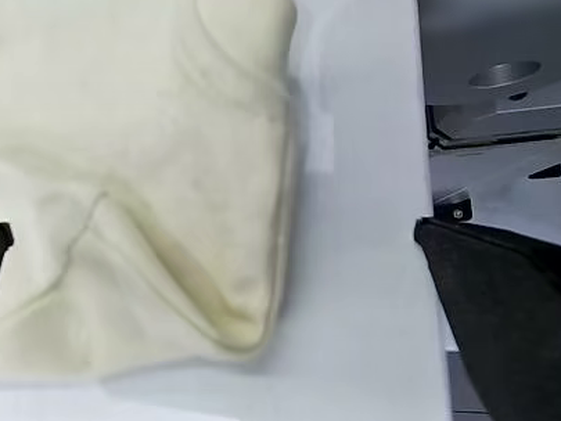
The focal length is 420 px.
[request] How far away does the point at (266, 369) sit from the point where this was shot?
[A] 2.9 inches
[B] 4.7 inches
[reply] B
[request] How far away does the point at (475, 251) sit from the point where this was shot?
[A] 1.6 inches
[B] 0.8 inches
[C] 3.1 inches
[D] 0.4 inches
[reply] C
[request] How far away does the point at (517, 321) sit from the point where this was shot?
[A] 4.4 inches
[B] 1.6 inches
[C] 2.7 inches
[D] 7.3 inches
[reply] C
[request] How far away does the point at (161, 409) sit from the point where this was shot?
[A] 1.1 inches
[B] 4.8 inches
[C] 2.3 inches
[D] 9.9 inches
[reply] B
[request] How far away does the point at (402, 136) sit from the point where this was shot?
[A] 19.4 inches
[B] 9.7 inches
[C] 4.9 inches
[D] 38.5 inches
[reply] C
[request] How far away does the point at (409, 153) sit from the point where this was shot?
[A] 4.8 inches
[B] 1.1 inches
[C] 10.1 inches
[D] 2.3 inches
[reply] A
